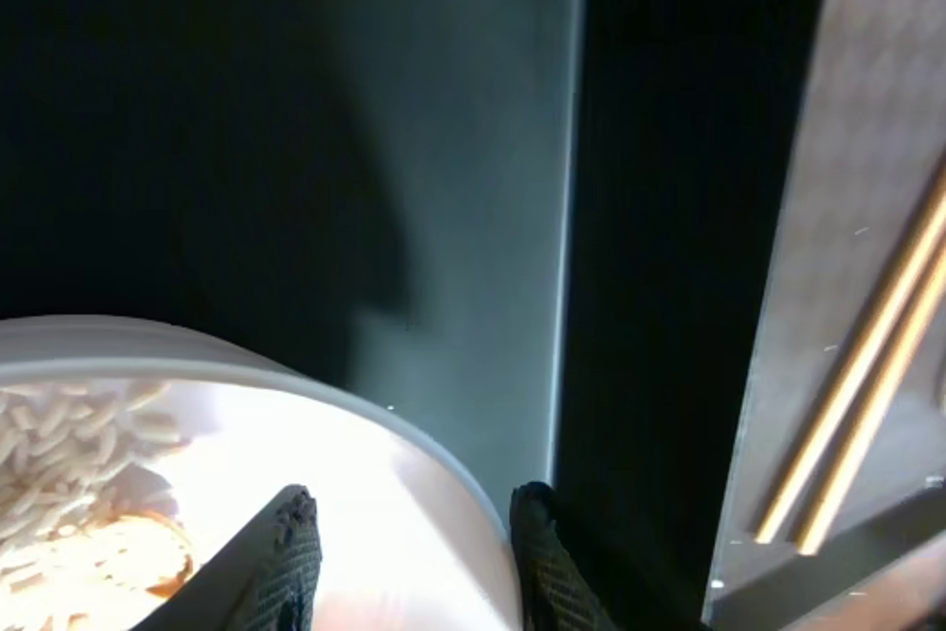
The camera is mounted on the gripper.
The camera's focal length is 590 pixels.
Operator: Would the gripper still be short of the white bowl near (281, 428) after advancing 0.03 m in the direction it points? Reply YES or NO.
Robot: NO
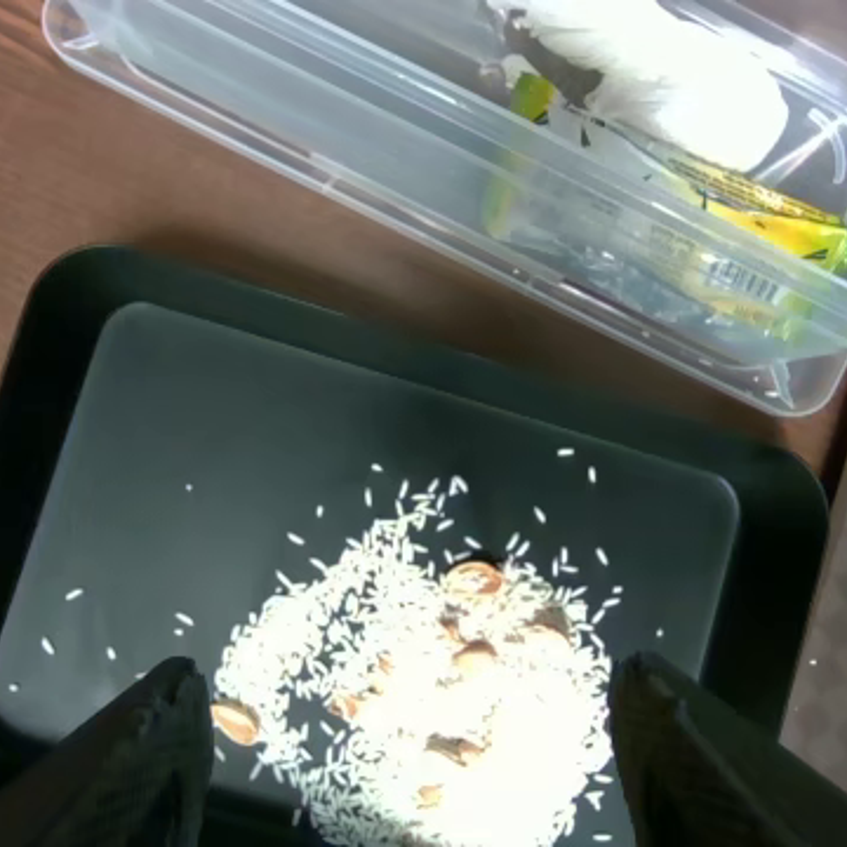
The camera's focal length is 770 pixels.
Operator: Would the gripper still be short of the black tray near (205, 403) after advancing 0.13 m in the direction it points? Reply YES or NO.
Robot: YES
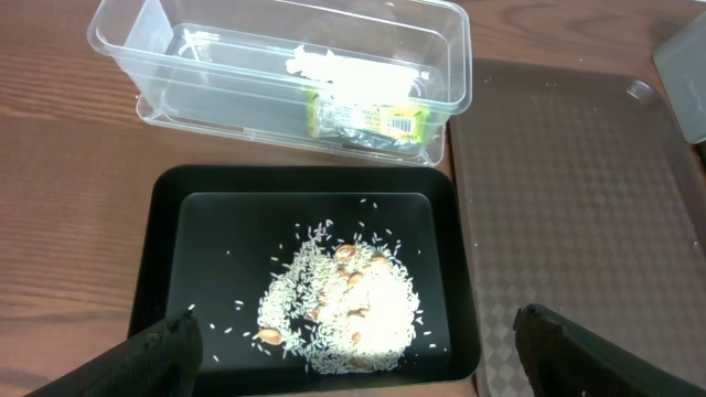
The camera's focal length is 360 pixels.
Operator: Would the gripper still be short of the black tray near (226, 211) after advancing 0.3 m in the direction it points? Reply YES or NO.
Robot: NO
